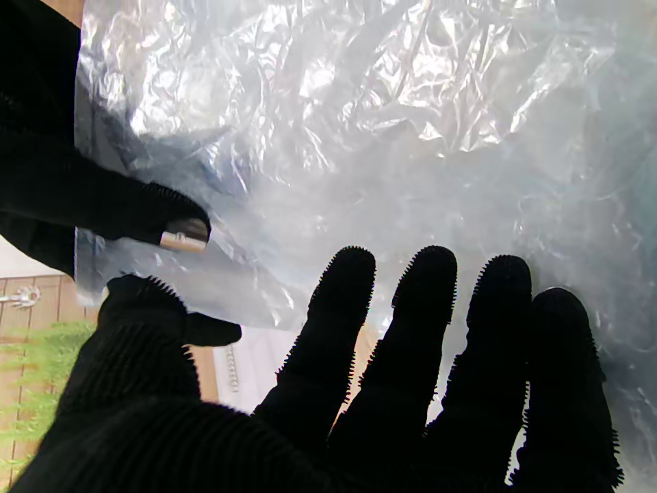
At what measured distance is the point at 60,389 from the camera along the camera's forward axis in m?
0.430

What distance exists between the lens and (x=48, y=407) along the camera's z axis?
41.6 centimetres

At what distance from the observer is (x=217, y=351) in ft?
1.661

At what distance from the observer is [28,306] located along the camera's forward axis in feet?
1.563

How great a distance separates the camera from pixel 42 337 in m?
0.459

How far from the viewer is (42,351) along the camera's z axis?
44.9cm

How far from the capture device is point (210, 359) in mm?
499

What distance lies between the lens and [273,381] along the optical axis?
48.9 centimetres

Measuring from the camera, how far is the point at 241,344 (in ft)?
1.688

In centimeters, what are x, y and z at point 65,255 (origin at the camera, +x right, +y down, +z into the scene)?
(-11.5, 0.4, 17.2)
